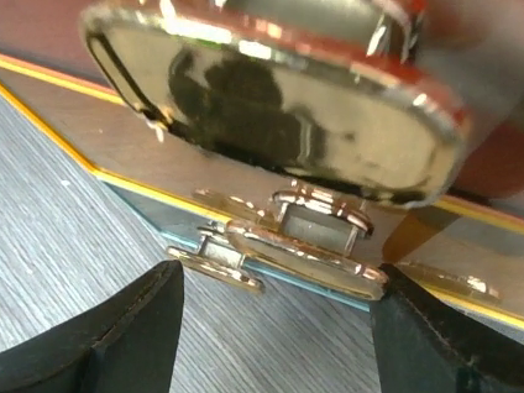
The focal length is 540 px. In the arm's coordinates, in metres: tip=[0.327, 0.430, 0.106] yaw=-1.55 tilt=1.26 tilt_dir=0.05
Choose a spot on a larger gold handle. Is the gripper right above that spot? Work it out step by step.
Larger gold handle: at (286, 110)
Spot straight below the gripper: (273, 274)
Error right in the picture ≈ 0.011 m
Error up in the picture ≈ -0.010 m, after correcting for the viewing angle (in raw pixels, the point is above the landing spot)
Picture right, in the arm's axes = (cos(yaw), sin(yaw)) = (cos(-1.55), sin(-1.55)) = (0.021, -1.000)
Picture up, in the arm's axes = (-sin(yaw), cos(yaw)) = (1.000, 0.021)
Move = error right × picture right + error up × picture up = 0.011 × (0.021, -1.000) + (-0.010) × (1.000, 0.021) = (-0.010, -0.011) m
New position = tip + move = (0.327, 0.430) + (-0.010, -0.011) = (0.317, 0.419) m
Length of the move = √((-0.010)² + (-0.011)²) = 0.015 m
Lined up (within 0.02 m)? 0.015 < 0.02, so yes
